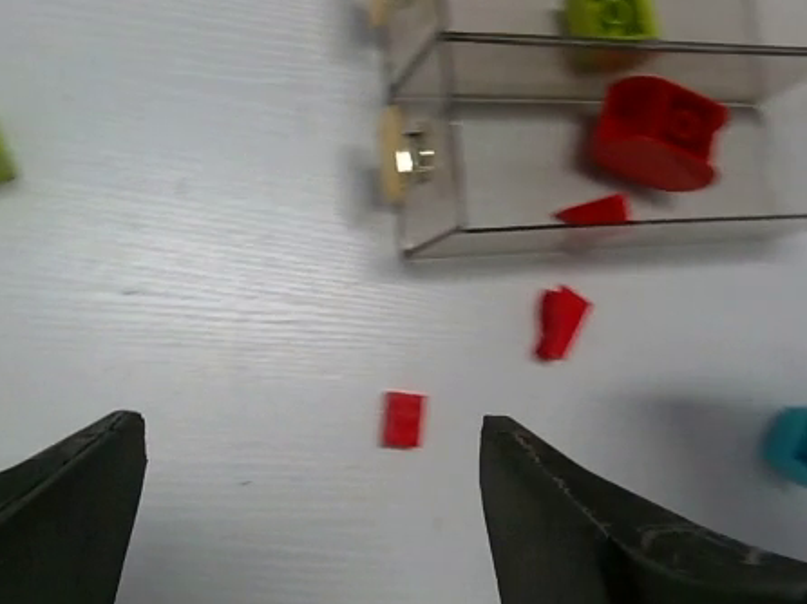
Q: gripper right or left of the yellow-green brick seen at <610, 4>?
(a) right (b) left
A: (b)
Q: Does the cyan brick seen at <804, 445> lie to the right of the claw here?
(a) No (b) Yes
A: (b)
Q: From the camera's perspective, does the red brick seen at <655, 131> sit right or left of the hand?
(a) left (b) right
A: (b)
